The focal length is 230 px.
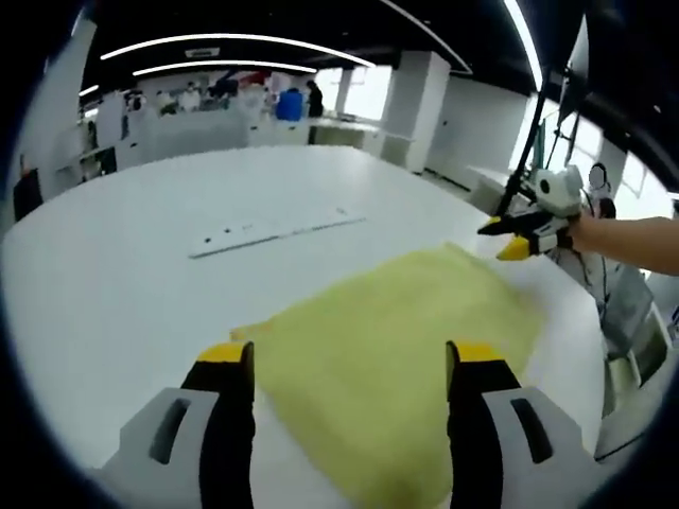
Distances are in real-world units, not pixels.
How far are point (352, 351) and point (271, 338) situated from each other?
0.234 feet

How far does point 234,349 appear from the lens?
89 mm

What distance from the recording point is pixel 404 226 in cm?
40.7

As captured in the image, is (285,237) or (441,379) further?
(285,237)

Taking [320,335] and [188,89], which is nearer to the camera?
[320,335]

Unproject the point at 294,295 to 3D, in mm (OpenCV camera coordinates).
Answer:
(-56, 47, 230)

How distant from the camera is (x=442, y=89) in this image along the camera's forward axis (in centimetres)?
313.2

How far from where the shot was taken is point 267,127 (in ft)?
6.082

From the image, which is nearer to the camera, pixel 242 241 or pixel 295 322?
pixel 295 322

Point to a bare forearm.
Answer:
(631, 239)

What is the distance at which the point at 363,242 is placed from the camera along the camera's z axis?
1.103ft

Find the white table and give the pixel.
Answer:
(117, 286)

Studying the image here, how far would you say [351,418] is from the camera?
129 mm

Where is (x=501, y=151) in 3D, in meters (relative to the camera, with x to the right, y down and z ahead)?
(2.852, -1.857, 3.185)

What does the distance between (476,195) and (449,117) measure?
2975mm

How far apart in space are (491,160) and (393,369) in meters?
4.557

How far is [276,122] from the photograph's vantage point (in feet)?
6.240

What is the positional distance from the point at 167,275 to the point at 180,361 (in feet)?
0.397

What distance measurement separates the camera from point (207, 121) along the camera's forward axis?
2.097 ft
